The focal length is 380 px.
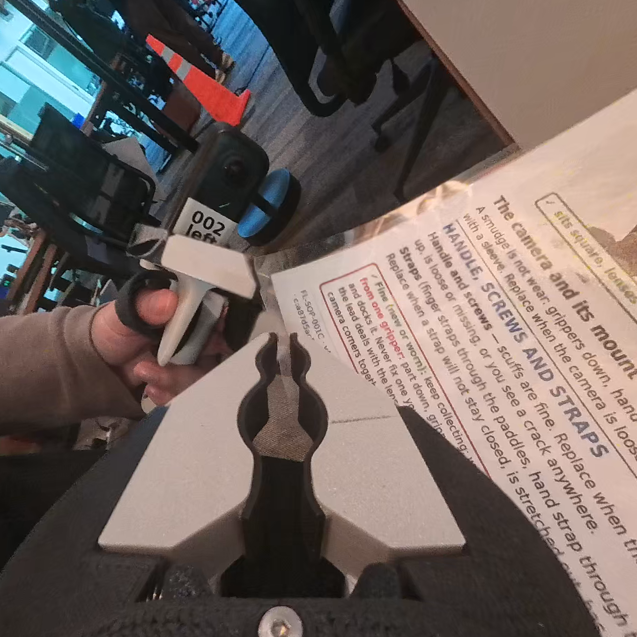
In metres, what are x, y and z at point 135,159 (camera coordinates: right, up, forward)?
(-1.300, 1.088, 2.710)

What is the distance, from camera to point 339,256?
20.2 centimetres

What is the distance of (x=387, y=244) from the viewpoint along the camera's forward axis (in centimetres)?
19.5

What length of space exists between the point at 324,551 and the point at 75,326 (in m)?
0.246

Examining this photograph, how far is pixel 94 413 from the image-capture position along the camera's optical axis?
0.263 meters

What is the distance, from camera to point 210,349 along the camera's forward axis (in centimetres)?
22.9

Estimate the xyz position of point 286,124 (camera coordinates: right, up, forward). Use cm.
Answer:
(-20.1, 106.1, 228.0)

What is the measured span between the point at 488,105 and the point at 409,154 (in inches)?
40.47

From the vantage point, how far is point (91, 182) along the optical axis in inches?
86.55

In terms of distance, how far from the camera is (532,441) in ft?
0.430

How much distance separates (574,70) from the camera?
21.5cm

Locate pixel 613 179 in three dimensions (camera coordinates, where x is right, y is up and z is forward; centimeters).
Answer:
(11.2, 5.1, 16.7)

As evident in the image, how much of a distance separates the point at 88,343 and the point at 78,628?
230 mm

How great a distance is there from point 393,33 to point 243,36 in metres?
3.627

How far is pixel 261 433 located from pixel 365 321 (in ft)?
4.026

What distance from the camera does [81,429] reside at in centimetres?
239.1

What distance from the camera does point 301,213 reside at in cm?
175.1
